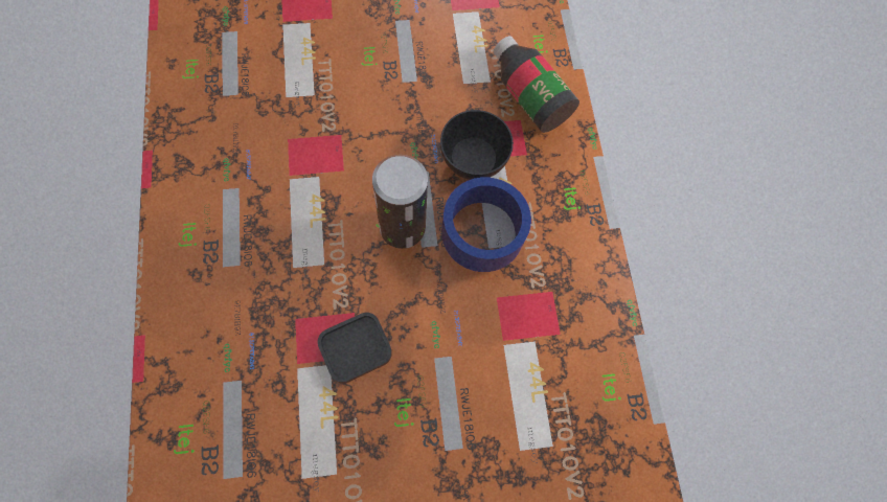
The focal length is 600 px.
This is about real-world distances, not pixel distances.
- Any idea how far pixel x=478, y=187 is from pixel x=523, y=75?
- about 15.4 cm
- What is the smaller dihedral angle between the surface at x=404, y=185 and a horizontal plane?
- about 0 degrees
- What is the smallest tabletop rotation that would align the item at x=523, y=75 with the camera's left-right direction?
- about 57 degrees
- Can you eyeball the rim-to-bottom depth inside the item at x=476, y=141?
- about 3.7 cm
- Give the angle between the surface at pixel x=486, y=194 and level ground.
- about 90 degrees
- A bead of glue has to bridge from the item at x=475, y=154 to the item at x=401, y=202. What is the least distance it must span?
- about 5.5 cm
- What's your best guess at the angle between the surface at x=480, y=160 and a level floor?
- about 0 degrees
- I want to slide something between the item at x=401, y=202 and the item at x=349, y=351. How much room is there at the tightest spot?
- about 8.2 cm
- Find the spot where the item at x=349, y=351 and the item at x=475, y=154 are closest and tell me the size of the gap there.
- about 18.6 cm
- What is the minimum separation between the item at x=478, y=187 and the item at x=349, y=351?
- about 11.0 cm
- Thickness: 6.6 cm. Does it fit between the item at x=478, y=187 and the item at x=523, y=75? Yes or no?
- yes
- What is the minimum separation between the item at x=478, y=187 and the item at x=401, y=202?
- about 1.9 cm
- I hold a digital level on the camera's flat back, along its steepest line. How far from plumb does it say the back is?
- about 71 degrees
